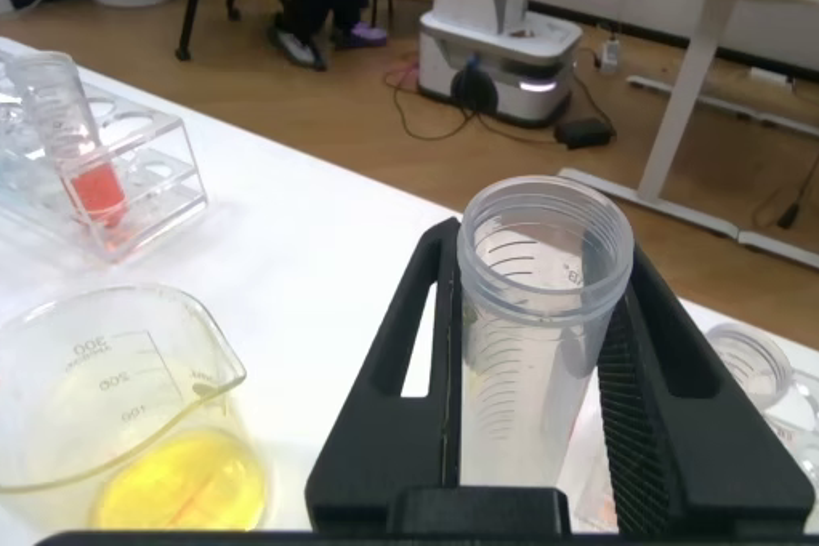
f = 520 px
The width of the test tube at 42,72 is 3.4 centimeters.
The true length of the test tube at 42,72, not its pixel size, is 11.1 centimeters.
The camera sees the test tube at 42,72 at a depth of 28.6 centimeters.
